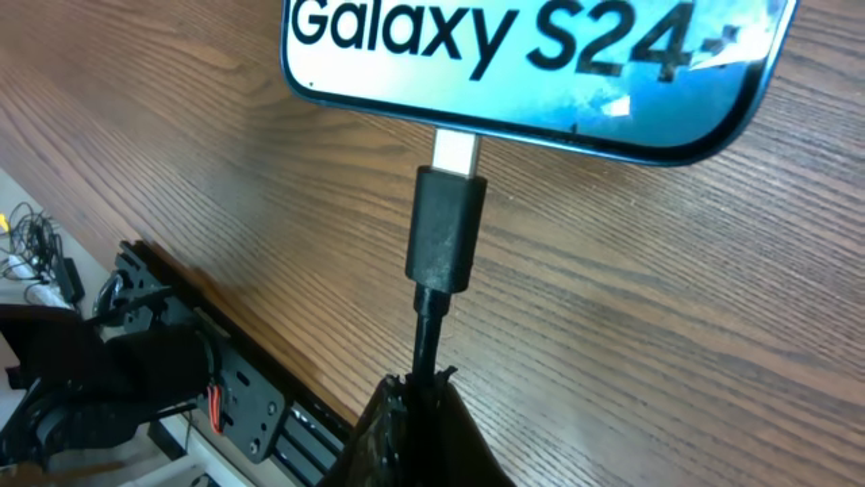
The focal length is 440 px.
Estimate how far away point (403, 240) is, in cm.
30.9
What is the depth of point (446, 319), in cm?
29.7
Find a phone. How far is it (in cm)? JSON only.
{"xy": [542, 75], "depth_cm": 5.9}
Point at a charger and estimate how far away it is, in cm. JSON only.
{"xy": [446, 230], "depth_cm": 8.1}
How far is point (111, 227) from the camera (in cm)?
47.5
